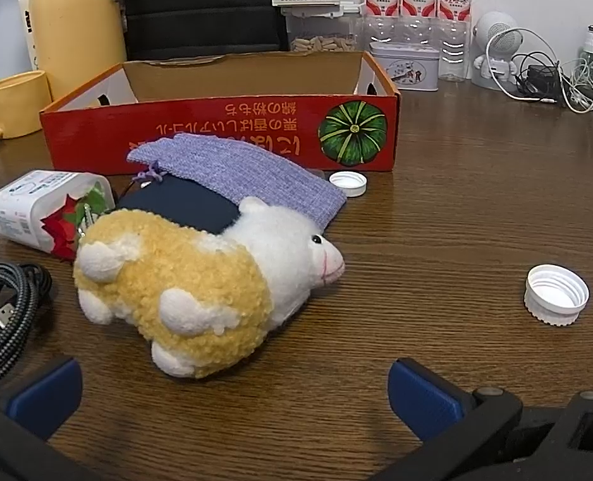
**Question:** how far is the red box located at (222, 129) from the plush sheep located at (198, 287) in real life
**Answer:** Around 23.6 cm.

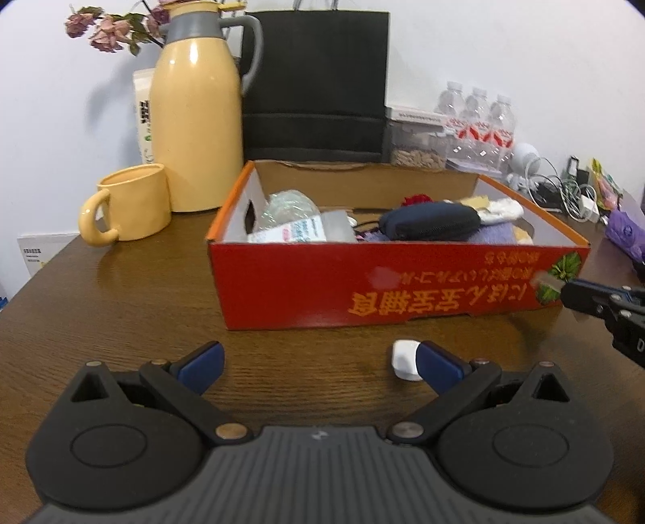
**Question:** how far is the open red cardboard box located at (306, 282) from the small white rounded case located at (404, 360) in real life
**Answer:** Around 7.7 cm.

